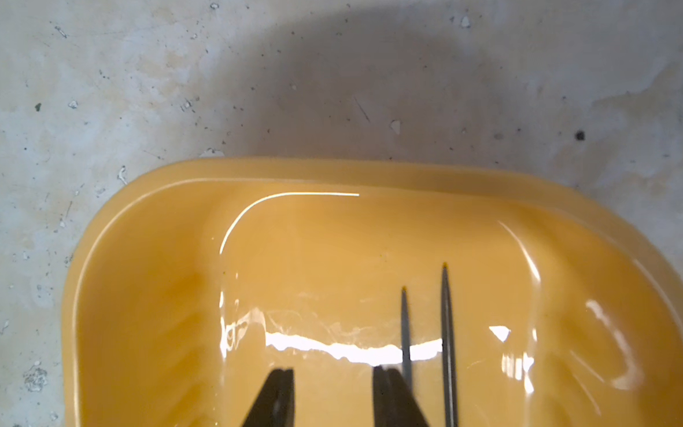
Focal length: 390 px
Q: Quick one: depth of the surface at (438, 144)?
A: About 15 cm.
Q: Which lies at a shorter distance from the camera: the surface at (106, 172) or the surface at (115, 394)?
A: The surface at (115, 394).
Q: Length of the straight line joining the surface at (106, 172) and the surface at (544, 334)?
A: About 20 cm.
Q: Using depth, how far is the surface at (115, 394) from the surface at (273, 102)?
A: About 11 cm.
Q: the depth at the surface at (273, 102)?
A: About 16 cm.
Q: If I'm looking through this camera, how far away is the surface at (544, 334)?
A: About 16 cm.
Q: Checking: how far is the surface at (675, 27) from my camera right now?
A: About 13 cm.
